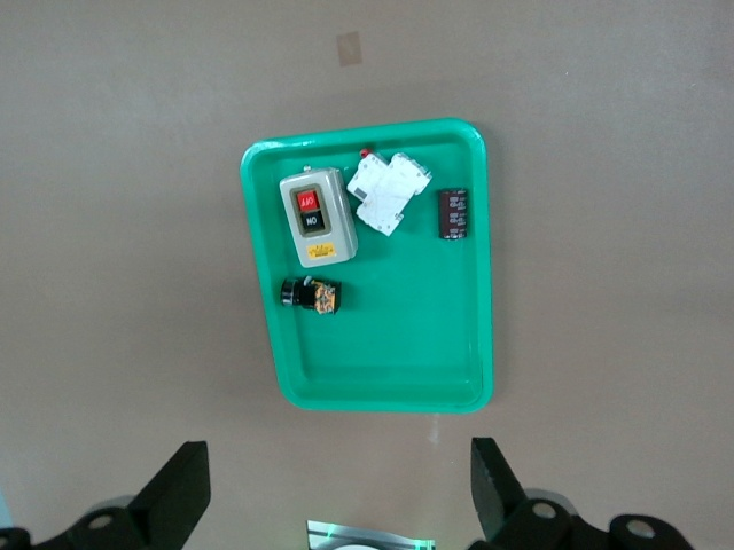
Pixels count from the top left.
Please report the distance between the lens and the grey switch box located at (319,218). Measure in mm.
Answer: 460 mm
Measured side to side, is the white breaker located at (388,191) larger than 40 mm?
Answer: yes
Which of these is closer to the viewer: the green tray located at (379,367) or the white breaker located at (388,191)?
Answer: the white breaker
